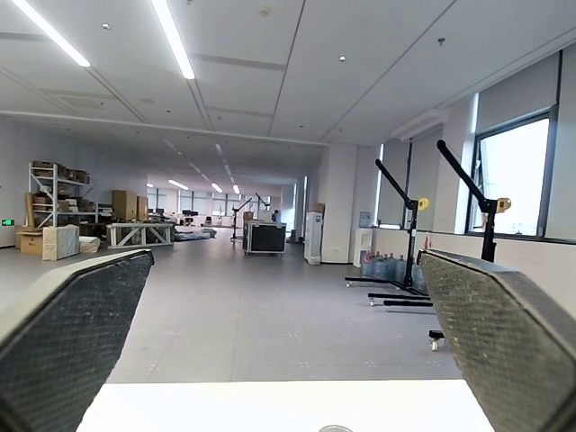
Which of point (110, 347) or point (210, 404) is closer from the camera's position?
point (110, 347)

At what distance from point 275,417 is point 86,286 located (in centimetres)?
39.9

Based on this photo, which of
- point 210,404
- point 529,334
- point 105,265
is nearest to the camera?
point 529,334

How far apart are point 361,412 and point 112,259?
0.44 meters

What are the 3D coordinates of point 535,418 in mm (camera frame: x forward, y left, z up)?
(49, -45, -33)

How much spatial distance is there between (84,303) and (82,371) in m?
0.02

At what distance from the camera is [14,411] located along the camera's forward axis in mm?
49

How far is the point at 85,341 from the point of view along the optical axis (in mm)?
68

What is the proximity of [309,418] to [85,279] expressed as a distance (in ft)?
1.35

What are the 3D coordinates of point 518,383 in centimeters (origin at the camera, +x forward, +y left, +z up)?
(5.4, -4.6, -2.9)

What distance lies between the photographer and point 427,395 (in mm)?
452

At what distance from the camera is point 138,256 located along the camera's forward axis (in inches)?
3.62

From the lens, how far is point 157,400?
1.306 ft

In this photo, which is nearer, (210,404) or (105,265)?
(105,265)

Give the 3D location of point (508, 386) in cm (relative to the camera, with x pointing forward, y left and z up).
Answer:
(5.8, -4.7, -3.2)

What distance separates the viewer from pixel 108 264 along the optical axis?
7.6 cm

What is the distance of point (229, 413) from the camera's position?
385 mm

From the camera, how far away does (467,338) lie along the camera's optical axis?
7.2 cm

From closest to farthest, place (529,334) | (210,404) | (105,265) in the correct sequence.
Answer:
(529,334) → (105,265) → (210,404)

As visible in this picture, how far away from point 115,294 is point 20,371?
3.0 centimetres

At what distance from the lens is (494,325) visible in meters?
0.06

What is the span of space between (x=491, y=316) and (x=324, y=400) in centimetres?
43.1
